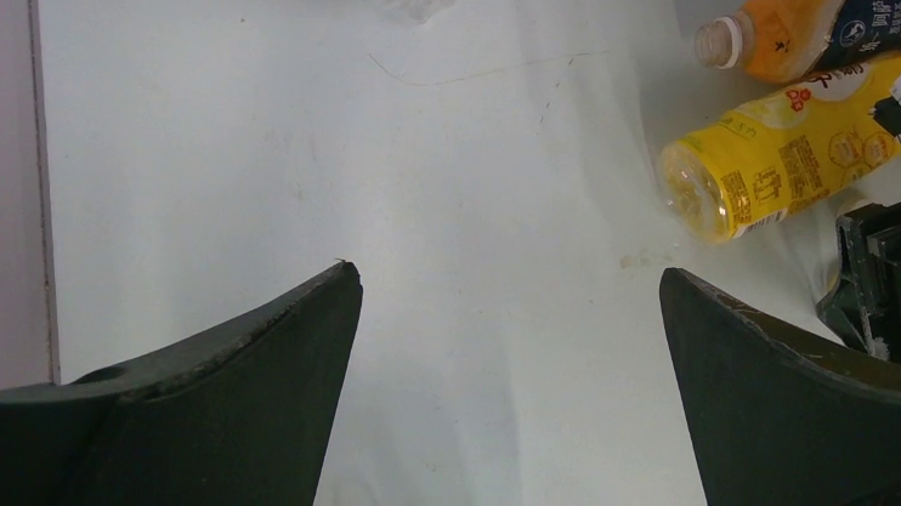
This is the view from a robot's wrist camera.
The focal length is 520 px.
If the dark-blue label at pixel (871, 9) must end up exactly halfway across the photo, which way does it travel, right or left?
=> left
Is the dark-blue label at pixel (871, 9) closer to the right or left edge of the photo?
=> right
